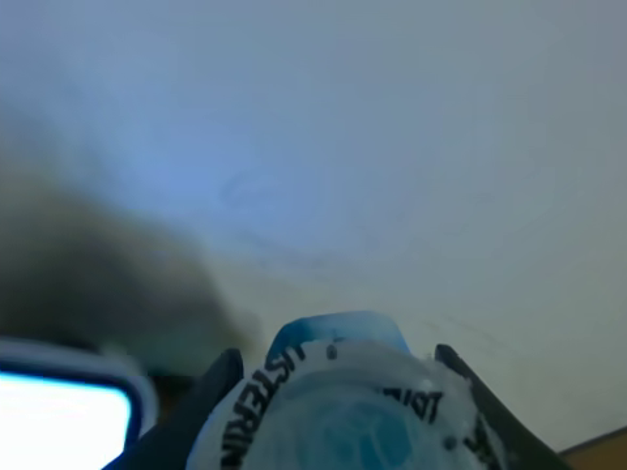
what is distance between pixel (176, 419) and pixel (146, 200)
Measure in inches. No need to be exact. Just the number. 5
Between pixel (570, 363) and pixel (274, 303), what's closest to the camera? pixel (274, 303)
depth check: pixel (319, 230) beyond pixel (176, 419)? yes
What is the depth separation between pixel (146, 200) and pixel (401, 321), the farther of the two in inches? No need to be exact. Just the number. 4
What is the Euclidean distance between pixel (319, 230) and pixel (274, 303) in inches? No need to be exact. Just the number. 2
